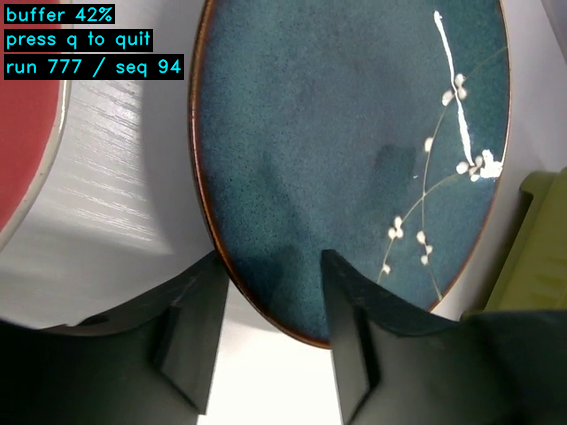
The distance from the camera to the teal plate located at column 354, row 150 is 17.7 centimeters.
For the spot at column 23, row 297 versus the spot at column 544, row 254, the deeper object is the spot at column 544, row 254.
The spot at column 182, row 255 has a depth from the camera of 13.9 centimeters.
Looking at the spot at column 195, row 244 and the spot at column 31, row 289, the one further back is the spot at column 195, row 244.
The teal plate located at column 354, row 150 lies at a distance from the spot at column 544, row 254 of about 20.6 centimeters.
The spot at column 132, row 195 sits 12.4 centimeters from the camera.
